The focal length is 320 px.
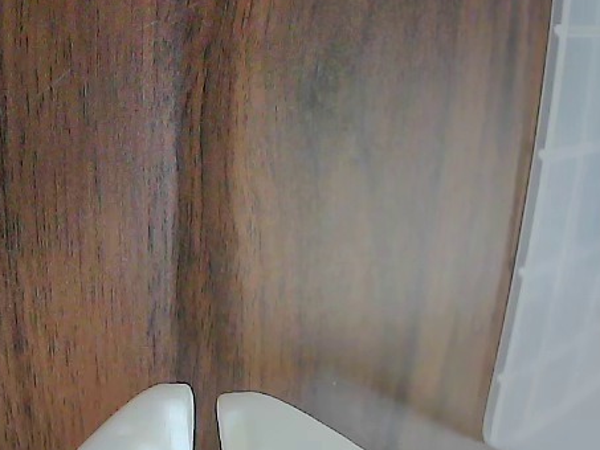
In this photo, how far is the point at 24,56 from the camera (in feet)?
0.311

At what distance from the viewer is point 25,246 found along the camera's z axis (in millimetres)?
104

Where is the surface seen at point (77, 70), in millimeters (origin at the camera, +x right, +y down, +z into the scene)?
(-71, -49, 101)

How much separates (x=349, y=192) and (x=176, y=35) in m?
0.094

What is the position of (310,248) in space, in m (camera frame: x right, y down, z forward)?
(0.005, 0.011, 0.152)

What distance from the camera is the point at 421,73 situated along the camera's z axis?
0.160 metres

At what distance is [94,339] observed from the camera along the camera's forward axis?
11.8 cm

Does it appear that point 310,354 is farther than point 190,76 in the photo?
Yes

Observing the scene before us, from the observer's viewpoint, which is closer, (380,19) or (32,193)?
(32,193)

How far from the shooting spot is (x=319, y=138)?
14.3 cm

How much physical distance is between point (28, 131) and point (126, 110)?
2.9 centimetres

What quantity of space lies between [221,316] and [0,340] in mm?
75

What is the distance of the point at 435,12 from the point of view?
15.8 cm

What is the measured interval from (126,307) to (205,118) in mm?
78

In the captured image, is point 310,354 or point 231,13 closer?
point 231,13

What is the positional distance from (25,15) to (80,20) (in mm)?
14

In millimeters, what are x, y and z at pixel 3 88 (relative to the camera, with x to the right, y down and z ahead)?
(-89, -41, 94)

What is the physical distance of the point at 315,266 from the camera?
155 millimetres

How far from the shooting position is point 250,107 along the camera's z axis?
0.128 meters

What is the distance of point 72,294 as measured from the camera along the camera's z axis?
0.369ft

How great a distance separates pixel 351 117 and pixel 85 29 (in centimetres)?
10.3
